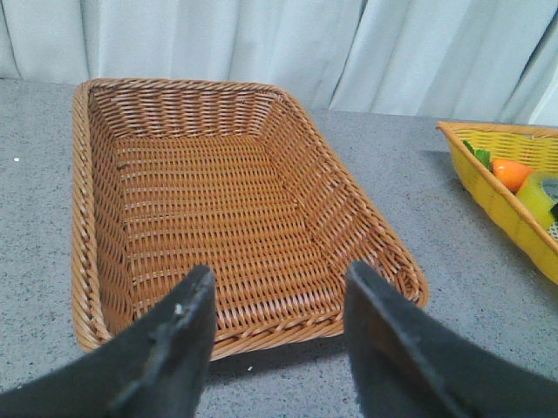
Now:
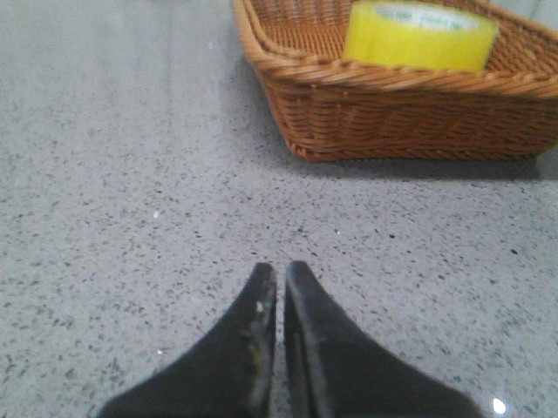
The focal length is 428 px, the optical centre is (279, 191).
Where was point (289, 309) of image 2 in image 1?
on the gripper
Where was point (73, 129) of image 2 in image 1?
out of view
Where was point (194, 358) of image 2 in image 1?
on the gripper
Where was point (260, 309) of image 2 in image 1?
on the gripper
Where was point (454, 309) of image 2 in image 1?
out of view
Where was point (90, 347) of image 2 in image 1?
out of view
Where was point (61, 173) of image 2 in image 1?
out of view
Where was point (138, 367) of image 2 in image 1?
out of view
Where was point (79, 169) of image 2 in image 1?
out of view
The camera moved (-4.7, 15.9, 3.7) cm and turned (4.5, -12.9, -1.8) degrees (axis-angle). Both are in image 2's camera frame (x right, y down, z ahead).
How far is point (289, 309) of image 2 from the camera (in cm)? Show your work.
In image 1: it moves with the camera, so can't triangulate
Depth by eye: about 9.8 cm
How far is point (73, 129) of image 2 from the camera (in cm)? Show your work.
In image 1: out of view, so can't triangulate
Depth by eye: about 25.5 cm
